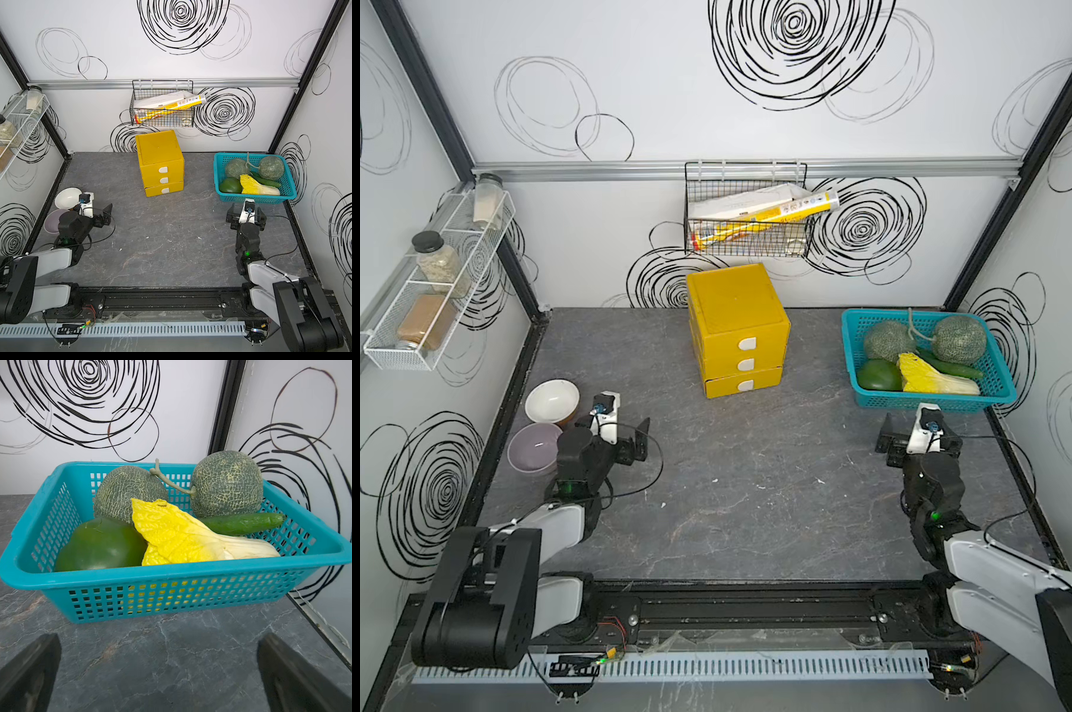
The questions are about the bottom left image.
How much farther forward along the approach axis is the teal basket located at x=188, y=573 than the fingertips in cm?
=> 8
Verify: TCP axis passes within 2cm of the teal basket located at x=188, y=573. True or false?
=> False
